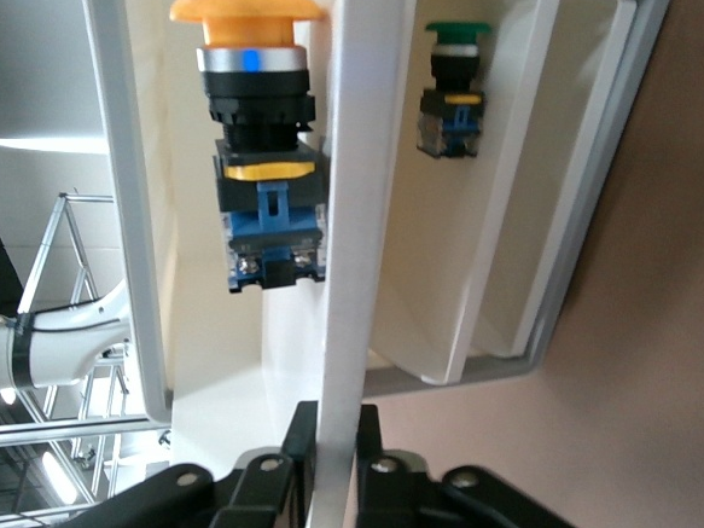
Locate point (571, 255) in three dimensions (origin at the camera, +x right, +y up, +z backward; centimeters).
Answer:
(15.3, 0.6, -32.0)

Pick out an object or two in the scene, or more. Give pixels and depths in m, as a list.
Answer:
- green cap (458,32): 0.263 m

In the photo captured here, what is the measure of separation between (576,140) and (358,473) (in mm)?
257

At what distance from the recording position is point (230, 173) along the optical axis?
14.8 cm

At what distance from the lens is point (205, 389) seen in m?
0.31

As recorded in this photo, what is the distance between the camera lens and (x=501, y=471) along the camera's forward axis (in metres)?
0.42

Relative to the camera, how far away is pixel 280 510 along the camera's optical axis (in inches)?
3.72

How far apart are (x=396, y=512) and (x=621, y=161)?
0.916 feet

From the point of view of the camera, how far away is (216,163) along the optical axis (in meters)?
0.15

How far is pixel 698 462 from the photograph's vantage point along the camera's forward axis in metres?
0.24

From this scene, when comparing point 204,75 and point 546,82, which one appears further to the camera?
point 546,82

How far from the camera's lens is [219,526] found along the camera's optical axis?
0.290 feet

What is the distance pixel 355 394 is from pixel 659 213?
0.23 meters

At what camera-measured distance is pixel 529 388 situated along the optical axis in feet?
1.25

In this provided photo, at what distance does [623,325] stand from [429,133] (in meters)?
0.17

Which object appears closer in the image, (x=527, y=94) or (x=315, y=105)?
(x=315, y=105)

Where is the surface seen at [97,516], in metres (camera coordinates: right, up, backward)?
(-0.053, -0.052, -0.098)
